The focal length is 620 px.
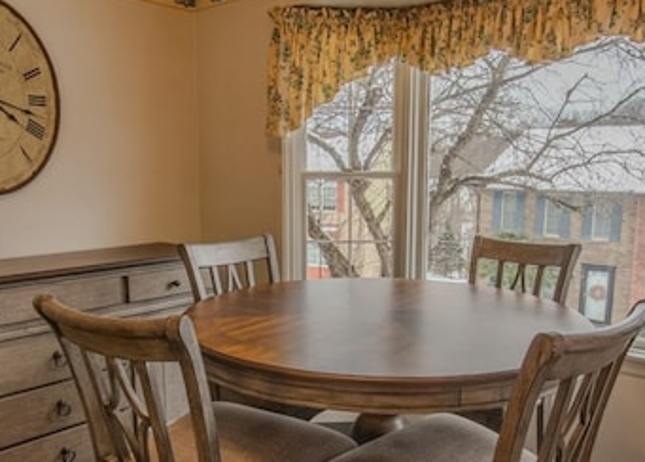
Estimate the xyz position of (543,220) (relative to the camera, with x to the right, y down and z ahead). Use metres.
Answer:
(0.95, -0.04, 2.70)

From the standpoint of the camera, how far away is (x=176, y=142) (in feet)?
10.9

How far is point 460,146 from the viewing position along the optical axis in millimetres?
2894

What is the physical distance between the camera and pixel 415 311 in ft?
6.16

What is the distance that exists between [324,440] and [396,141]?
1.74m

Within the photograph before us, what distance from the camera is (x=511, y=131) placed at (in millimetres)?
2766

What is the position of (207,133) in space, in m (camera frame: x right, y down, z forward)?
(-0.63, -0.52, 3.38)

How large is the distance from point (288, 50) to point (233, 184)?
0.76 m

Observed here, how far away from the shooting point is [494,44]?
102 inches

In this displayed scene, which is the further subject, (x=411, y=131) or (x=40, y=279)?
(x=411, y=131)

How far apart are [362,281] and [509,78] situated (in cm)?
115

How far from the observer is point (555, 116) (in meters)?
2.65

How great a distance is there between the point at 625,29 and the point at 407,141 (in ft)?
3.36

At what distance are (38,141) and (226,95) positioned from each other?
97cm

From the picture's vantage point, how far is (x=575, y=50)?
250cm

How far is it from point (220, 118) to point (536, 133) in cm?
158

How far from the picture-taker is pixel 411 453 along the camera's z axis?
4.97 ft

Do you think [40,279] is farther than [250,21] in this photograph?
No

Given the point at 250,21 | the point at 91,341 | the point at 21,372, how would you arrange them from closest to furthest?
the point at 91,341 < the point at 21,372 < the point at 250,21

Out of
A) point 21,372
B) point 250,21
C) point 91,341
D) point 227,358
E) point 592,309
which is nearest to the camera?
point 91,341

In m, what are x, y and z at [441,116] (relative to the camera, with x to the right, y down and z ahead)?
(0.55, -0.53, 2.95)

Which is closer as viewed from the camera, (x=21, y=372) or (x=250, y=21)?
(x=21, y=372)

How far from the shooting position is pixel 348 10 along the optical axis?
2.91 meters
